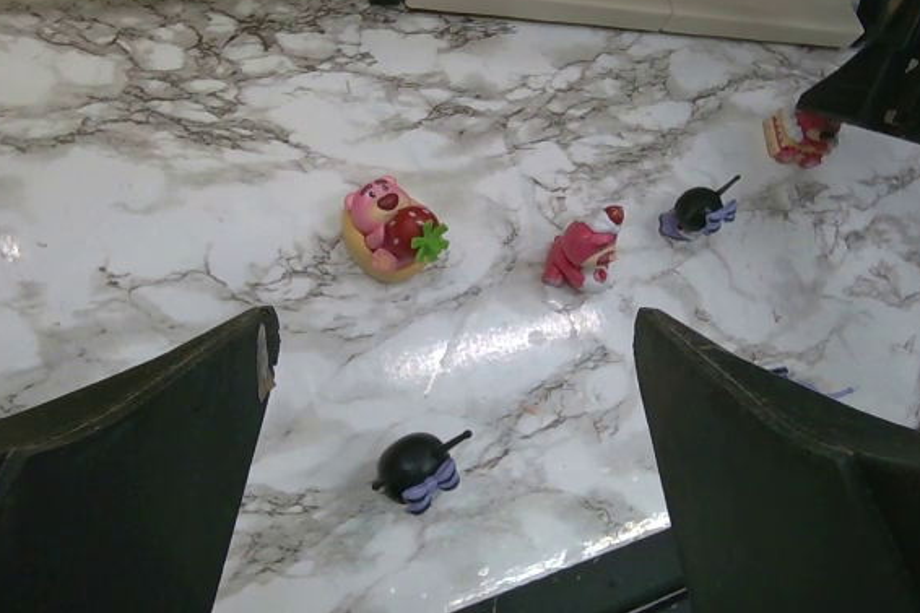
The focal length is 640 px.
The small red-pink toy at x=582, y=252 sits 10.1 inches from the gripper's fingertips.
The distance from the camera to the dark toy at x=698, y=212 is 17.2 inches.
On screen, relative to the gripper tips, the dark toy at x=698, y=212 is higher.
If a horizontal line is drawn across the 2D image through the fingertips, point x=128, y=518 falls below it.
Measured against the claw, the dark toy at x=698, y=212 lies right.
